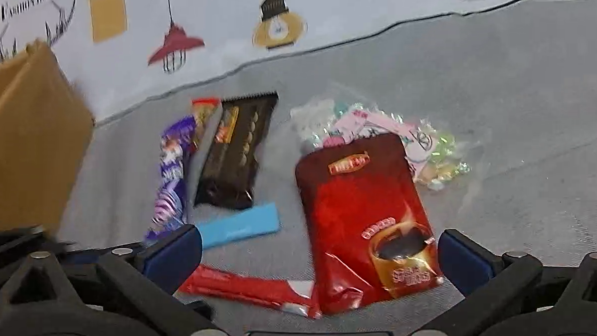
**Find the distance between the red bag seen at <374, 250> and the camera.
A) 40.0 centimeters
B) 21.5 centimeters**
B)

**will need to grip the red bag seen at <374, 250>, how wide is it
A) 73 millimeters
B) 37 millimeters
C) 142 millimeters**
A)

